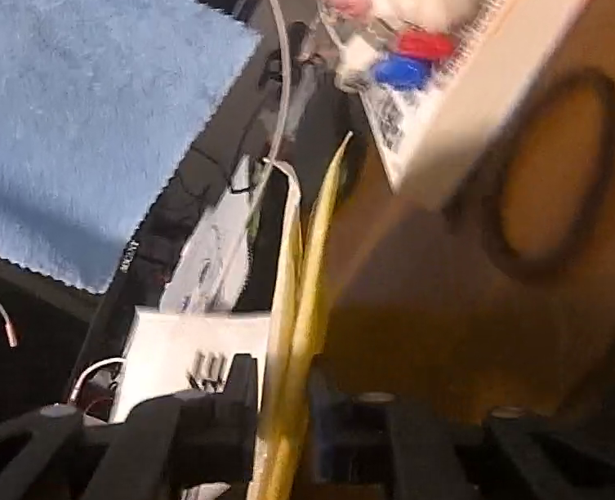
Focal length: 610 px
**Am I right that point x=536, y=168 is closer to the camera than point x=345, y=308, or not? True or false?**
True.

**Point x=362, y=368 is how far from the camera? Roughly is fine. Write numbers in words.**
Twenty-six centimetres.

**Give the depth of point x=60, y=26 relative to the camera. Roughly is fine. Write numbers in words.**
Fifty centimetres.

